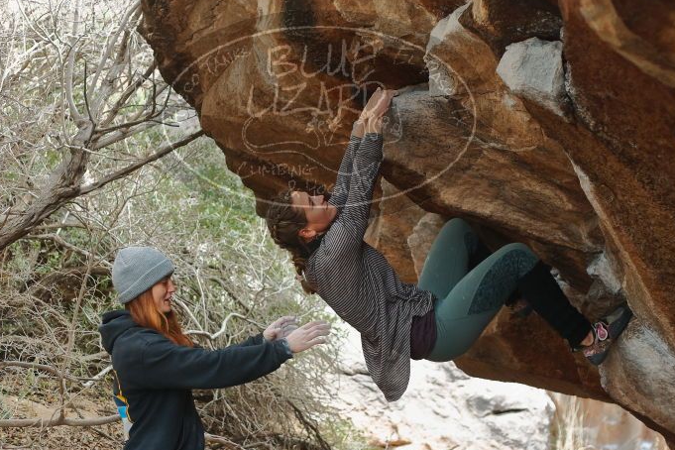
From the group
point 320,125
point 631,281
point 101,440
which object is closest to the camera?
point 631,281

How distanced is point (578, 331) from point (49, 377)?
4.60m

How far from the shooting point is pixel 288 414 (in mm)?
7561

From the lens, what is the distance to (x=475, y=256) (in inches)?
186

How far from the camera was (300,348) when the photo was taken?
3437 millimetres

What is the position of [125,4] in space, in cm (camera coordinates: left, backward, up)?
(191, -806, 199)

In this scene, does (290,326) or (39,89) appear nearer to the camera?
(290,326)

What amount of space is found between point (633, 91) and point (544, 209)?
191 centimetres

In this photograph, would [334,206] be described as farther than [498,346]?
No

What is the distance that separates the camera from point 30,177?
6.04 m

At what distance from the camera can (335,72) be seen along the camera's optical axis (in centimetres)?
486

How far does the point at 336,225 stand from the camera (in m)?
3.94

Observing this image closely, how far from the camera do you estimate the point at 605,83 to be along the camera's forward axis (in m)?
2.74

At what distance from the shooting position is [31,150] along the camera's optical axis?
592 centimetres

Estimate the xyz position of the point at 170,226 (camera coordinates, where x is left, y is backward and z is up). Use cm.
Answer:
(146, -785, -1)

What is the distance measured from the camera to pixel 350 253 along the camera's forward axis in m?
3.95

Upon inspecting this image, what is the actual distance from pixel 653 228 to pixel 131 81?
186 inches

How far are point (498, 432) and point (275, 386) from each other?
495 centimetres

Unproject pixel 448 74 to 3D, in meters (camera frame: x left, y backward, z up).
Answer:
(-0.52, -4.22, 0.70)

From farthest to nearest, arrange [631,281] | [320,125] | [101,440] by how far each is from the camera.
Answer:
[101,440] → [320,125] → [631,281]

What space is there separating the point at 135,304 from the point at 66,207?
382cm

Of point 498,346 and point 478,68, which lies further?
point 498,346

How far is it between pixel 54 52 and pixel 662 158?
19.1 ft
